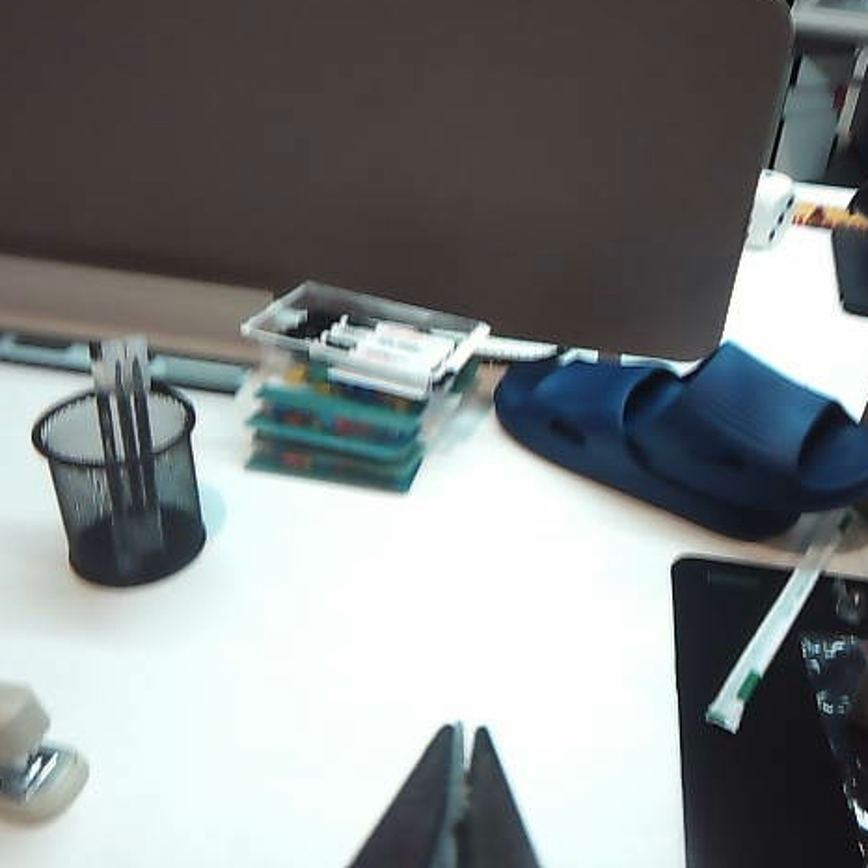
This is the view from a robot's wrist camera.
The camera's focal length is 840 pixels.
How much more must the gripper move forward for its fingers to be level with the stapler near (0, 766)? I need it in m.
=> 0.197 m
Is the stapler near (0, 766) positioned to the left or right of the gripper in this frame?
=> Left
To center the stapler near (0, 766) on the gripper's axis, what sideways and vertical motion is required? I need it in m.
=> Left by 0.261 m; down by 0.281 m
